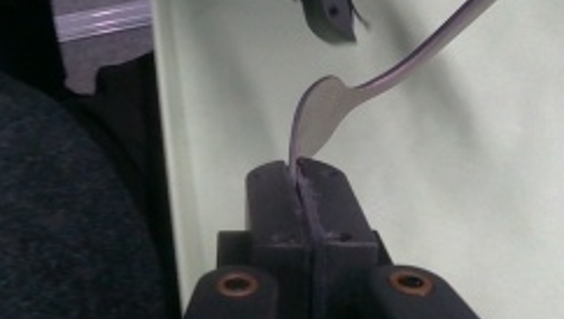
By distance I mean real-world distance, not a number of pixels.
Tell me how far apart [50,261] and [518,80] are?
234 millimetres

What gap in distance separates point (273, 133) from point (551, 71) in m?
0.141

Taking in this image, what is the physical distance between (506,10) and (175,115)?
0.188m

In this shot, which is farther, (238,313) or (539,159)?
(539,159)

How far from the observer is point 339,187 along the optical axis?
10.8 centimetres

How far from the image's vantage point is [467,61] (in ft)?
0.879

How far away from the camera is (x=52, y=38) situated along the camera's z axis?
1.457 ft

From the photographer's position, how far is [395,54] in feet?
0.897

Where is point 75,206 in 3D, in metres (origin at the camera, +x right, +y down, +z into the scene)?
(-0.101, 0.023, 0.241)

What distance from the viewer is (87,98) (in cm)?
36.3

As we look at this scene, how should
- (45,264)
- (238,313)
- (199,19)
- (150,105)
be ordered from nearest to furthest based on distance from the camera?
(238,313) < (45,264) < (199,19) < (150,105)

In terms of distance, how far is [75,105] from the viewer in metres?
0.355

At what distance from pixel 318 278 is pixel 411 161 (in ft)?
0.541

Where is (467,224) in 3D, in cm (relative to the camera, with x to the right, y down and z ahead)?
(7.7, 2.8, 21.7)

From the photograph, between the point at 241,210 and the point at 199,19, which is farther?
the point at 199,19

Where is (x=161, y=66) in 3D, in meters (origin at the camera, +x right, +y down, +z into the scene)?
(-0.063, -0.049, 0.265)

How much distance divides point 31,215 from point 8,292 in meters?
0.040

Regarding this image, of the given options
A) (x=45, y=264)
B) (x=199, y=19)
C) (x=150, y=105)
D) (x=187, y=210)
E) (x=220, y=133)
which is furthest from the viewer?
(x=150, y=105)

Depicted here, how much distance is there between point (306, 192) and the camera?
0.103 meters

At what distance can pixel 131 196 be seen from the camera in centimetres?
28.3

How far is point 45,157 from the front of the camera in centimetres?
25.5
